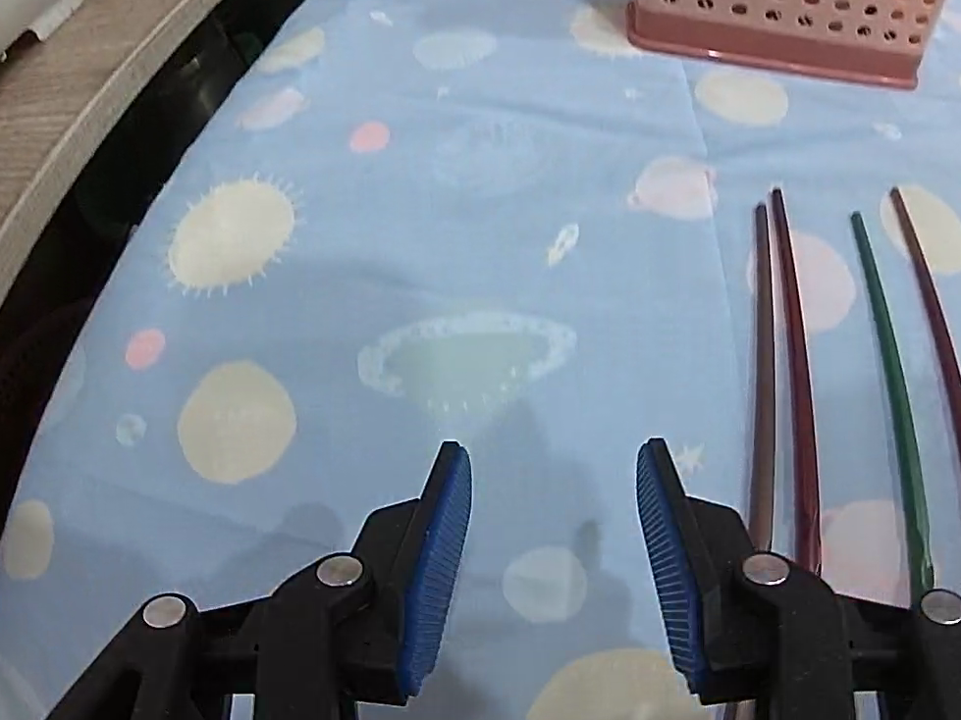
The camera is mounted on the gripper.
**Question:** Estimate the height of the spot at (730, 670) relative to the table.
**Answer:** 103mm

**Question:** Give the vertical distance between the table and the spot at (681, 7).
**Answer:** 27mm

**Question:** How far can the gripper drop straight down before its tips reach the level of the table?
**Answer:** 54mm

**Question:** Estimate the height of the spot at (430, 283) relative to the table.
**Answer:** 0mm

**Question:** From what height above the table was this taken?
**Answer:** 182mm

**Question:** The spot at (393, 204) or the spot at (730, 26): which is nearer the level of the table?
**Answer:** The spot at (393, 204)

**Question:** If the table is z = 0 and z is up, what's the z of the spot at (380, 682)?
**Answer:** 102mm

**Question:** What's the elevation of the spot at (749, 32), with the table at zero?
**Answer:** 19mm

